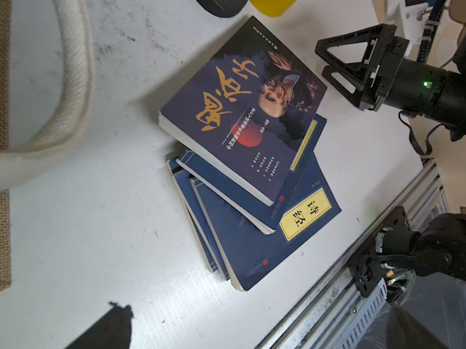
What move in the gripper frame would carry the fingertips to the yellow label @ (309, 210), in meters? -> The fingertips will meet the yellow label @ (309, 210) after a gripper-frame move of 0.069 m to the right, 0.107 m down and 0.226 m forward.
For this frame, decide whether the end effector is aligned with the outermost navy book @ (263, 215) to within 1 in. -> No.
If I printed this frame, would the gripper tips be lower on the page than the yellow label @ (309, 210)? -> Yes.
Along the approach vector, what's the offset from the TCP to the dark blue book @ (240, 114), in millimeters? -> Still 231 mm.
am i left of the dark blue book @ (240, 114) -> No.
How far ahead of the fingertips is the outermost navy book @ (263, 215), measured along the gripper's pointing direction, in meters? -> Around 0.170 m forward.
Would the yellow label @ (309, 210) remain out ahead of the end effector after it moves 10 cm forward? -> Yes.
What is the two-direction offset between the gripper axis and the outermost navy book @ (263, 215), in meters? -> The in-plane displacement from the gripper axis to the outermost navy book @ (263, 215) amounts to 0.006 m to the right and 0.075 m down.
